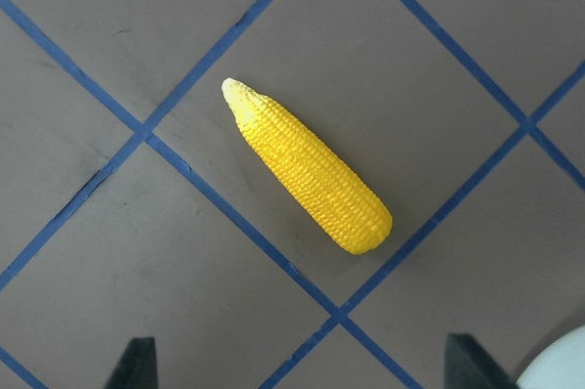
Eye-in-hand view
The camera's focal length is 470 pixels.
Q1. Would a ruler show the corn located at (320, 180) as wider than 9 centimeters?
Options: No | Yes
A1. No

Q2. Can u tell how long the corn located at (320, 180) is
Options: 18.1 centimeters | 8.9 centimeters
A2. 18.1 centimeters

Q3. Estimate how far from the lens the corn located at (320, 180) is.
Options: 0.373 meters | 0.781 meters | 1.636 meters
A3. 0.373 meters

